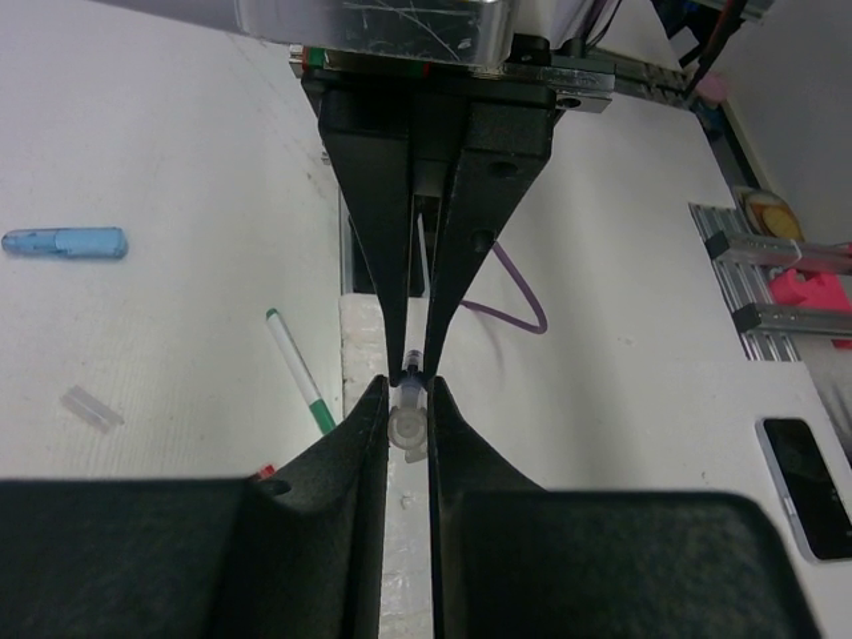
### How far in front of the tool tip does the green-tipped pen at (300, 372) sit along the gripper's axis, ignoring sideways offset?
Roughly 18.4 centimeters.

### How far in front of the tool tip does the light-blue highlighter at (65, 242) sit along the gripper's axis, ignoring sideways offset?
Roughly 25.0 centimeters.

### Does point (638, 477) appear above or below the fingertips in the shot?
In the shot, point (638, 477) is below the fingertips.

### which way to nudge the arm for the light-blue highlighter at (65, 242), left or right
From what I can see, left.

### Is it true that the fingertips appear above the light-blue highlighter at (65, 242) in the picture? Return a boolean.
False.

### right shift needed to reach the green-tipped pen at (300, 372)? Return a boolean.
false

